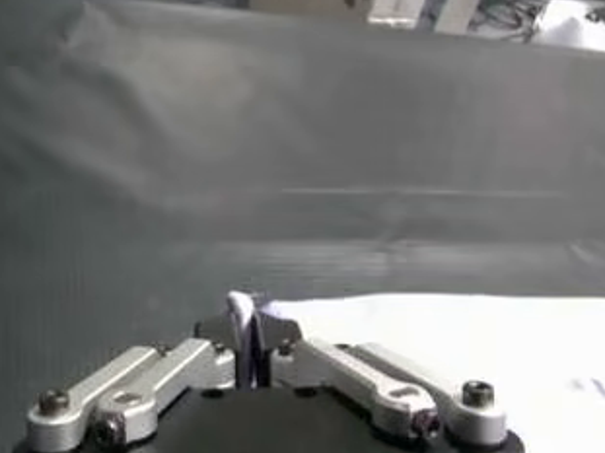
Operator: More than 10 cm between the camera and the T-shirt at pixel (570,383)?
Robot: yes
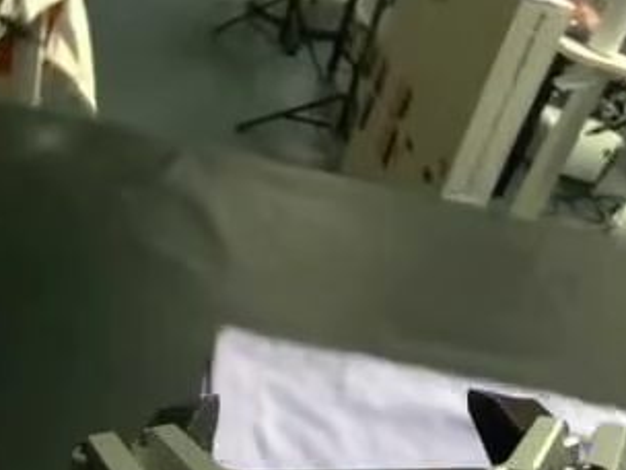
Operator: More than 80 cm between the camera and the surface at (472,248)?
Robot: no
